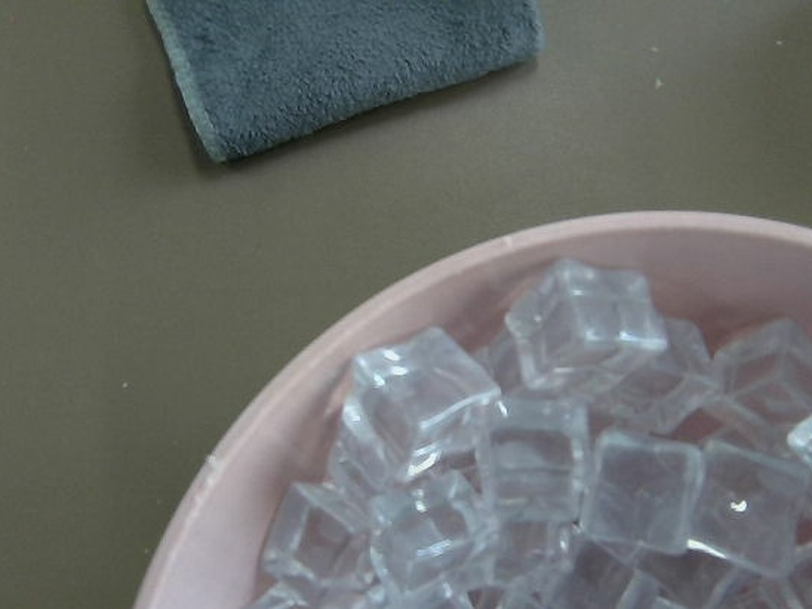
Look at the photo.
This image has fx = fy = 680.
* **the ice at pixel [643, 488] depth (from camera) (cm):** 15
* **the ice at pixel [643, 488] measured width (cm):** 2
